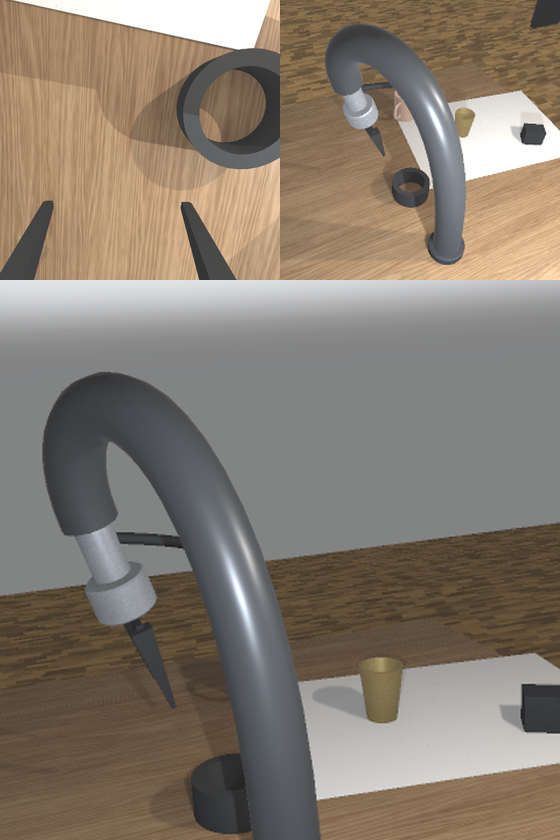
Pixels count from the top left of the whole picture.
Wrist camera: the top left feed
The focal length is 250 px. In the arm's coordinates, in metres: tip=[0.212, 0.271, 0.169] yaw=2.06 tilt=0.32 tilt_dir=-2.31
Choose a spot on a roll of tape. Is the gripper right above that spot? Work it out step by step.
Roll of tape: at (275, 119)
Going straight down, the gripper lands at: (129, 151)
Error right in the picture ≈ 0.138 m
Error up in the picture ≈ 0.043 m
Picture right, in the arm's axes = (cos(yaw), sin(yaw)) = (cos(2.06), sin(2.06)) = (-0.470, 0.883)
Picture up, in the arm's axes = (-sin(yaw), cos(yaw)) = (-0.883, -0.470)
Move = error right × picture right + error up × picture up = 0.138 × (-0.470, 0.883) + 0.043 × (-0.883, -0.470) = (-0.103, 0.102) m
New position = tip + move = (0.212, 0.271) + (-0.103, 0.102) = (0.109, 0.373) m
Distance to move = √((-0.103)² + 0.102²) = 0.145 m
Lined up (within 0.02 m)? 0.145 ≥ 0.02, so no
